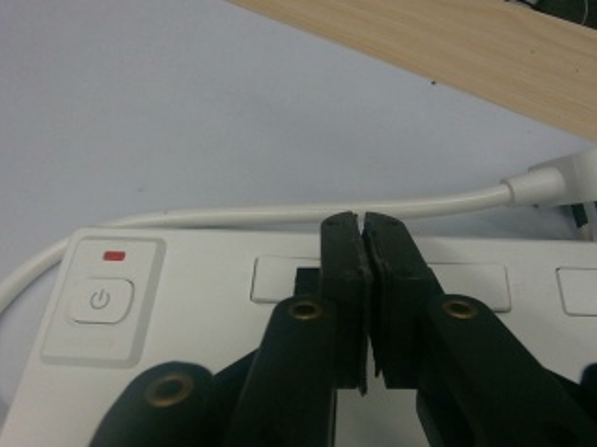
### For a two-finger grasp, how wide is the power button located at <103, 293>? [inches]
0.7 in.

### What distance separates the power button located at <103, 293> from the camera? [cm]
11.8 cm.

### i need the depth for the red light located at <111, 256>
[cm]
12.3 cm.

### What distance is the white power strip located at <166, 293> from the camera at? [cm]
11.9 cm.

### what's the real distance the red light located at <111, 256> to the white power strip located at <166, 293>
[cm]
2.2 cm.

